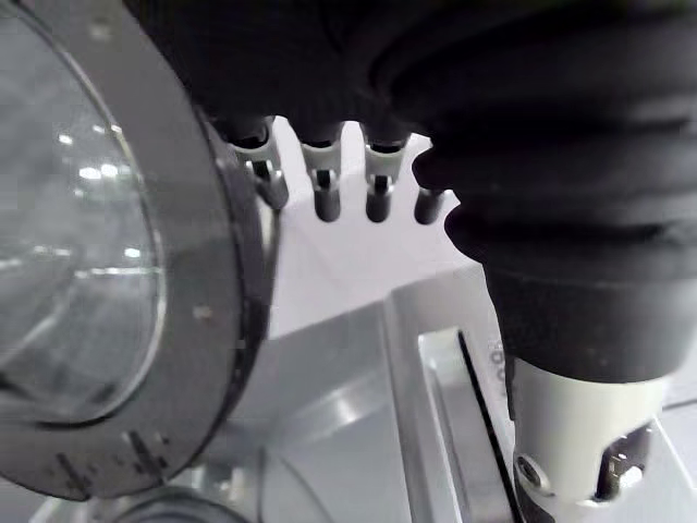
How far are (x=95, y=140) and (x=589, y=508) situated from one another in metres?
0.174

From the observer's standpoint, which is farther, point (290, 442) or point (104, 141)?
point (290, 442)

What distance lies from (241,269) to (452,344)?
0.466ft

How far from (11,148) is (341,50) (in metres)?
0.122

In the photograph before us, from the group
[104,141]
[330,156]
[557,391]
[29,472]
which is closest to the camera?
[557,391]

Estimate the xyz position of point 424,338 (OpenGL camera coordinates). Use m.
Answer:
(0.046, -0.046, -0.226)

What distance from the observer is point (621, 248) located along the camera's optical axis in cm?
5.1

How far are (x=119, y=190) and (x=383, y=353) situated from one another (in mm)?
184

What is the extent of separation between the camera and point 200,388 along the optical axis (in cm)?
17.1

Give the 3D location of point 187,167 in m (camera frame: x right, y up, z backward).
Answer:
(-0.064, 0.039, -0.124)

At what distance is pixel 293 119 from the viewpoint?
94mm

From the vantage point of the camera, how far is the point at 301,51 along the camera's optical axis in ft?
0.224

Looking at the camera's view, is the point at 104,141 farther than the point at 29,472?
No

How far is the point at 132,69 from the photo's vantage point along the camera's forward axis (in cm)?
11.3

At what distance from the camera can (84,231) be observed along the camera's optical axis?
117mm

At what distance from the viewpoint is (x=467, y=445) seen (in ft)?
0.600

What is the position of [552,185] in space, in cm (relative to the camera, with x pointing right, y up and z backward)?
(3.0, 1.3, -5.1)

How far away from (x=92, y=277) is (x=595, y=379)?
158mm

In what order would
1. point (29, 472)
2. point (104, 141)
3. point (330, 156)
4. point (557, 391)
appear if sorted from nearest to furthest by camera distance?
point (557, 391) < point (104, 141) < point (330, 156) < point (29, 472)

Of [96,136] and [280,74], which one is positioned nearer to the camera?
[280,74]

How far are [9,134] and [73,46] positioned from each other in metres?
0.037

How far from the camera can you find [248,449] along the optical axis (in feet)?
0.846

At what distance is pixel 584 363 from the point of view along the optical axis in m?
0.064
